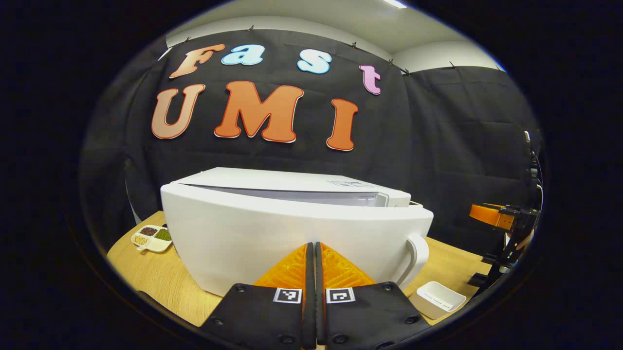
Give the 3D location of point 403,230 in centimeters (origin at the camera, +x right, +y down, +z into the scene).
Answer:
(10.7, 6.9, 14.8)

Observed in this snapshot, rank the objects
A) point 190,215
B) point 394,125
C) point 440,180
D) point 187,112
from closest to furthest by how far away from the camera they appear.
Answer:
point 190,215 < point 187,112 < point 440,180 < point 394,125

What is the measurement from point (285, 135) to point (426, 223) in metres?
0.641

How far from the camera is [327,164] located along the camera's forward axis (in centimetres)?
75.6

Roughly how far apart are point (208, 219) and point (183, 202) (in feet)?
0.121

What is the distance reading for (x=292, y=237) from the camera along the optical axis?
135mm

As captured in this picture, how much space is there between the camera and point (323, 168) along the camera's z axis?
2.470 feet

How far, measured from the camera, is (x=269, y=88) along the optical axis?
601 millimetres

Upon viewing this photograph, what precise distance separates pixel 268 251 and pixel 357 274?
0.088m

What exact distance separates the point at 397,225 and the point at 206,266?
23.3 cm

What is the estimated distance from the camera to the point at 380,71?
772mm

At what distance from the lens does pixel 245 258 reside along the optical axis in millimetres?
132

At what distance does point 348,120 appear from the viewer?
0.754 metres

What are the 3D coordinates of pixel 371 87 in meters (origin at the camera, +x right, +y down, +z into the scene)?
(0.383, -0.646, 0.775)

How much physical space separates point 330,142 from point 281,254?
2.231 ft

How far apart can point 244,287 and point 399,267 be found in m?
0.192

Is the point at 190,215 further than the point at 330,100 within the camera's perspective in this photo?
No

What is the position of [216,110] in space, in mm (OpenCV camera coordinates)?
(-418, -339, 540)

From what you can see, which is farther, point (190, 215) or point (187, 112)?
point (187, 112)

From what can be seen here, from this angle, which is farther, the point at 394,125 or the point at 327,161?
the point at 394,125

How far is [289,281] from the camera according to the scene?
0.082 m

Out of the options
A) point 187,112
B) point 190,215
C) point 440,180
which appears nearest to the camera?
point 190,215

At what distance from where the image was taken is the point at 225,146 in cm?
58.5
